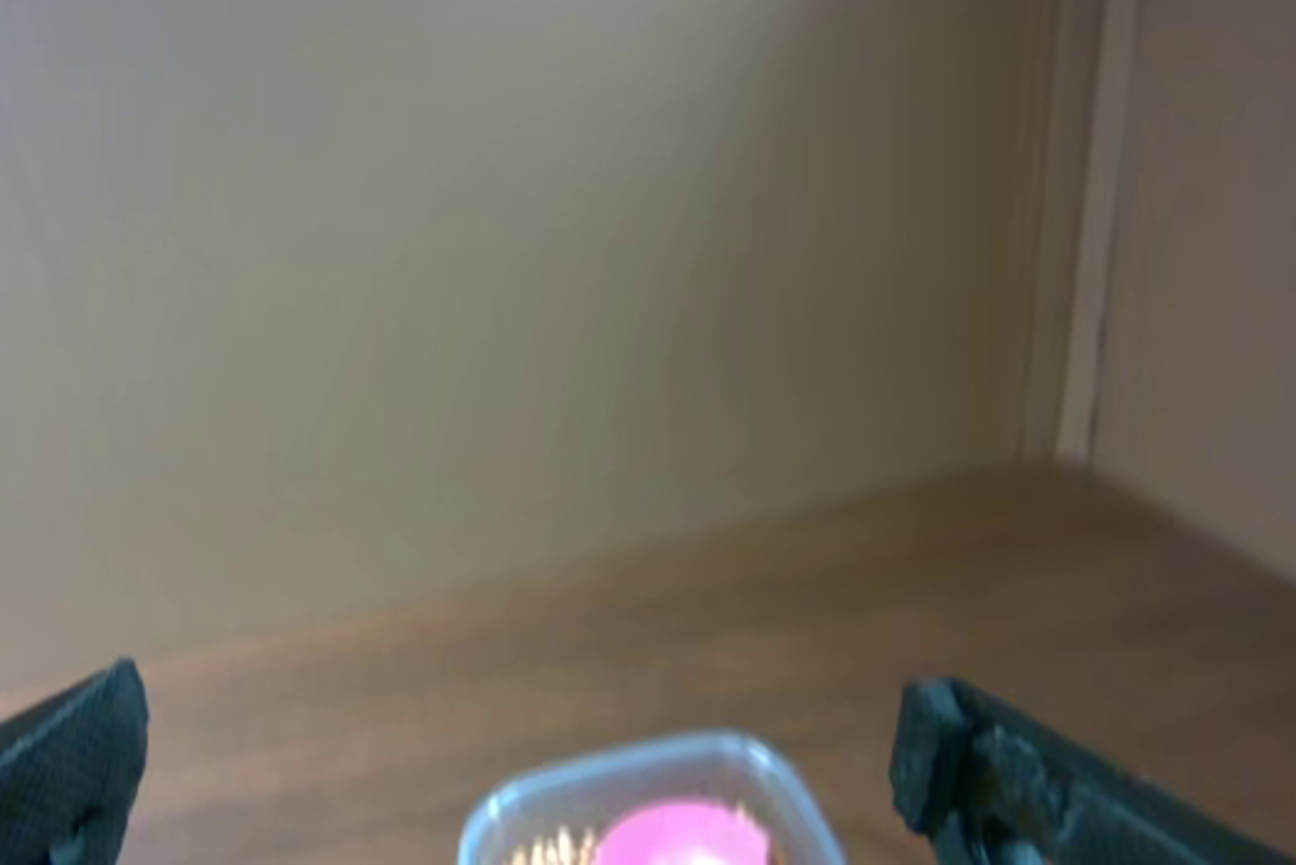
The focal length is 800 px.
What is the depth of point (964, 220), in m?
0.627
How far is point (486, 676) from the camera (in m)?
0.578
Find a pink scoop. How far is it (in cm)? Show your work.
Pixel: (676, 831)
Endpoints: (607, 831), (762, 831)
Size in pixels = 762 - 607 = 155 px
True size: about 7.0 cm
Distance from the camera = focal length * true size / size in pixels = 800 * 7.0 / 155 = 36.1 cm
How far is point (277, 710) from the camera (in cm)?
58.0
